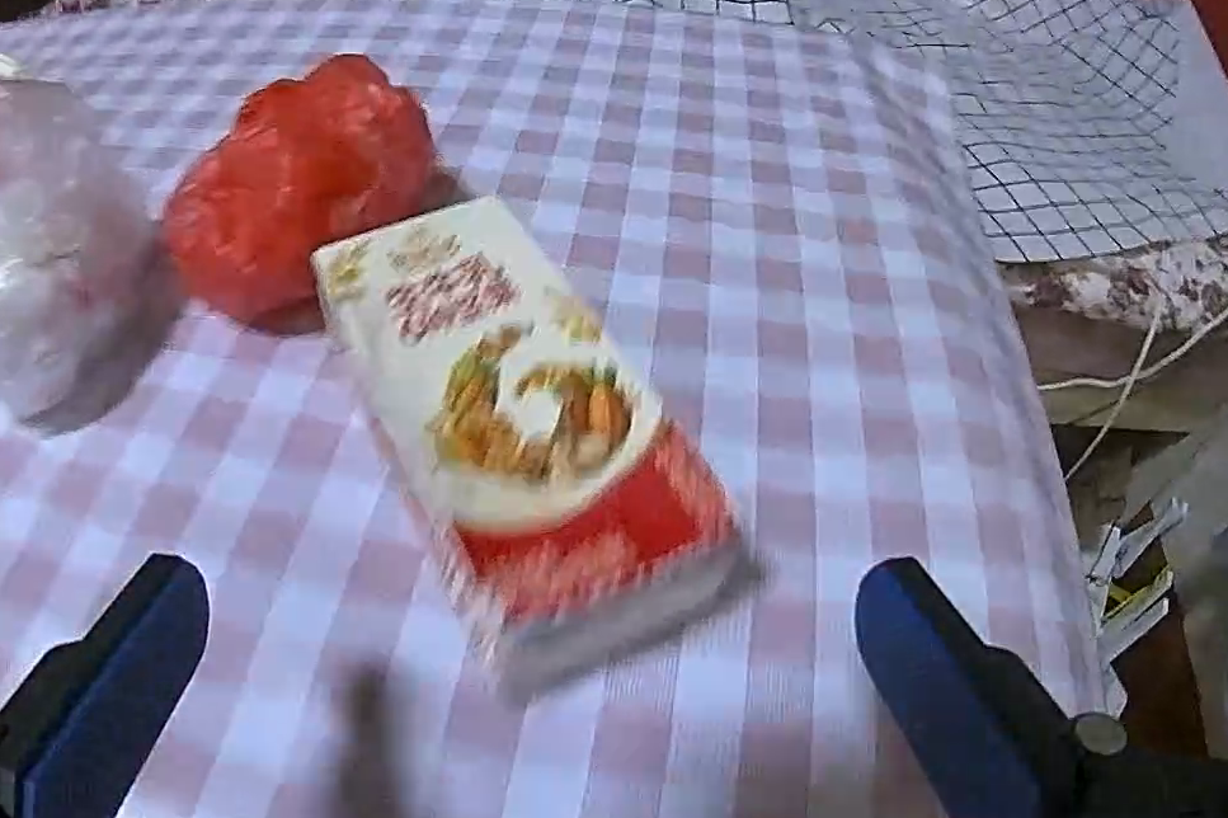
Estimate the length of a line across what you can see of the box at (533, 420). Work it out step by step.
Real size ≈ 5.1 cm
Edges: (404, 484), (639, 370)
Size in the image = sqrt((639 - 404)^2 + (484 - 370)^2) = 261 px
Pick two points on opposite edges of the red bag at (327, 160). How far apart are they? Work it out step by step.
Real size ≈ 8.1 cm
Edges: (193, 298), (400, 86)
Size in the image = sqrt((400 - 193)^2 + (298 - 86)^2) = 296 px
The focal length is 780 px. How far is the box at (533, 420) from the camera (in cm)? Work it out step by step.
Depth = focal length * real size / size in the image = 780 * 5.1 / 261 = 15.2 cm
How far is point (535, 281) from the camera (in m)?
0.173
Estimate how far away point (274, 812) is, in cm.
12.0
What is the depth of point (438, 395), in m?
0.153
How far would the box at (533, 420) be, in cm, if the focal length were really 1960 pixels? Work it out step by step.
Depth = focal length * real size / size in the image = 1960 * 5.1 / 261 = 38.3 cm
